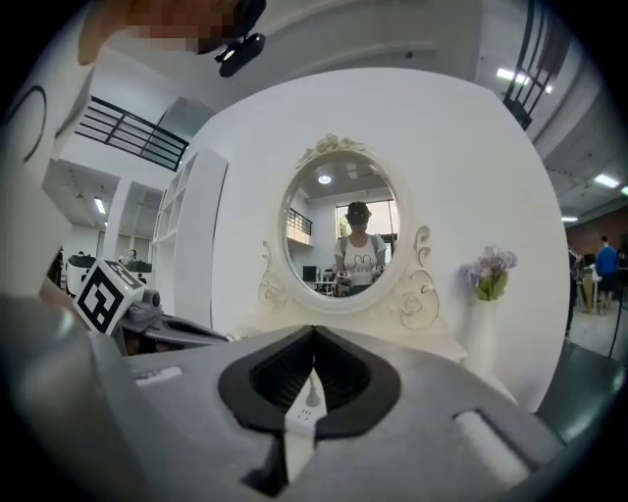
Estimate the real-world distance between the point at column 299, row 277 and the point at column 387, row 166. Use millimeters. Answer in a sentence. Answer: Taking depth into account, the point at column 299, row 277 and the point at column 387, row 166 are 541 millimeters apart.
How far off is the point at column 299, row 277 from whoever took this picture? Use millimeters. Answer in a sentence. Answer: The estimated depth of the point at column 299, row 277 from the camera is 592 millimeters.
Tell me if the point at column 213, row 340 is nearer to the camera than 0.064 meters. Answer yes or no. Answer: no
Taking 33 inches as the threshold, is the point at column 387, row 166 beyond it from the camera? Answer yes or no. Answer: no
